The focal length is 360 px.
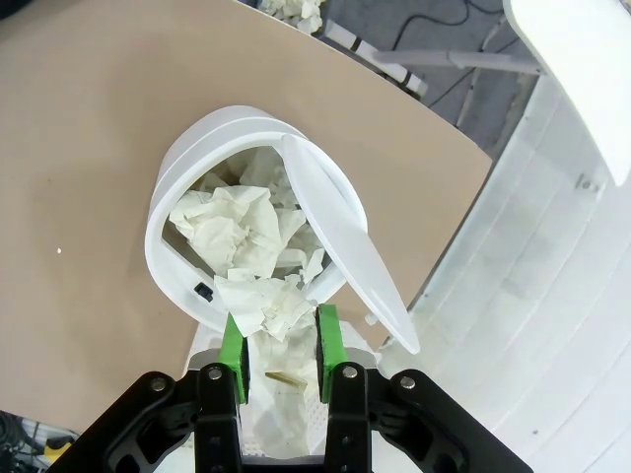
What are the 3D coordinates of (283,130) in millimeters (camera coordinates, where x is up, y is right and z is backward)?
(63, -18, -190)

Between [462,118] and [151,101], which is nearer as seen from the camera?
[151,101]

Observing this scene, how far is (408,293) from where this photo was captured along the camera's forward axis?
484 mm

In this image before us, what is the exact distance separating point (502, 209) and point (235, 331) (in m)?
1.577

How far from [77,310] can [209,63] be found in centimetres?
29.2

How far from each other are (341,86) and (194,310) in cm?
24.0

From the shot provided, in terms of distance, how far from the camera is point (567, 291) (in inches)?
42.84

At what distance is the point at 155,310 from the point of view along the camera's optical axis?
0.366 m

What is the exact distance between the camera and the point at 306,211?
0.123m

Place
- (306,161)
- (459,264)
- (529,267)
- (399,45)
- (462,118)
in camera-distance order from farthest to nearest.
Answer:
(459,264), (462,118), (529,267), (399,45), (306,161)

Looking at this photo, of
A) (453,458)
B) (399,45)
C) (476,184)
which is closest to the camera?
(453,458)

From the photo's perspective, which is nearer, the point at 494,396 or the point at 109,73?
the point at 109,73

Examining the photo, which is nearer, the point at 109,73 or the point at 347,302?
the point at 109,73

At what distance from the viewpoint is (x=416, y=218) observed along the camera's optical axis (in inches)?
16.86

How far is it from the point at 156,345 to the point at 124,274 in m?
0.105

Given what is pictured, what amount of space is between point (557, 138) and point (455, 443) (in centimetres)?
163.1

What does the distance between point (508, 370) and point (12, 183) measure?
59.42 inches

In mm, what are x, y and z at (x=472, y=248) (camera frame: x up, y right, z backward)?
(-16, 715, -1525)

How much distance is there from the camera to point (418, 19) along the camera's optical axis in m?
1.133

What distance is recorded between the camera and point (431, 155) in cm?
39.3

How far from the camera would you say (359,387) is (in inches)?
3.90

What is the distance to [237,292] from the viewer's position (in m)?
0.142

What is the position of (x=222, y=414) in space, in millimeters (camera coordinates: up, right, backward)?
(-45, -25, -87)
